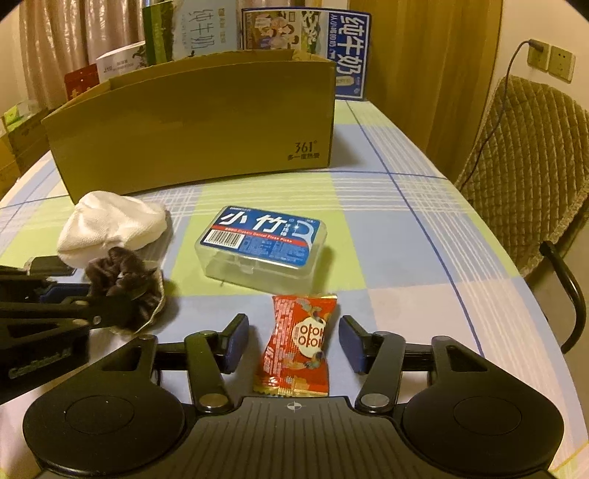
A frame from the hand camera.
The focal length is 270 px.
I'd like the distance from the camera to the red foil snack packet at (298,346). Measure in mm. 130 mm
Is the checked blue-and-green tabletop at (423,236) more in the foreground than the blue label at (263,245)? no
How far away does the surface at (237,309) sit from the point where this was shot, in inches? 7.1 in
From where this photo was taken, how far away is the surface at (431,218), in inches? 10.2 in
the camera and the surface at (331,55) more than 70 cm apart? no
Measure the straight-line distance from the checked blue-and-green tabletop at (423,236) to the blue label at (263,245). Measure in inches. 6.0 in
